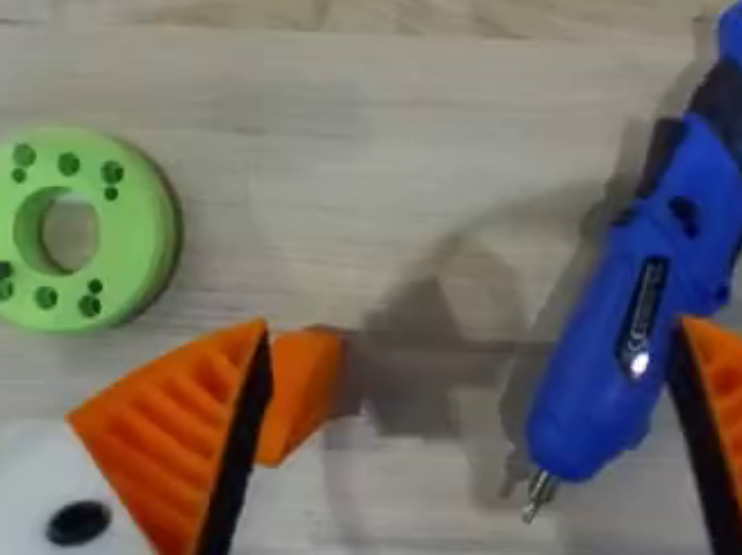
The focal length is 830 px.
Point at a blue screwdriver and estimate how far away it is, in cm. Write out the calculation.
Location: (722, 151)
Edges: (606, 246), (726, 300)
Apparent size = √((726 − 606)² + (300 − 246)²) = 132 px
Actual size ≈ 5.2 cm
Distance = focal length × actual size ÷ apparent size = 830 × 5.2 ÷ 132 = 32.7 cm
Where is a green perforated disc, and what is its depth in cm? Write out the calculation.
Location: (53, 162)
Edges: (67, 128), (67, 330)
Apparent size = 330 − 128 = 202 px
Actual size ≈ 8.5 cm
Distance = focal length × actual size ÷ apparent size = 830 × 8.5 ÷ 202 = 34.9 cm
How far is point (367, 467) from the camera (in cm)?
36.8
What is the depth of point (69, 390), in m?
0.373
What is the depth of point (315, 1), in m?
0.363
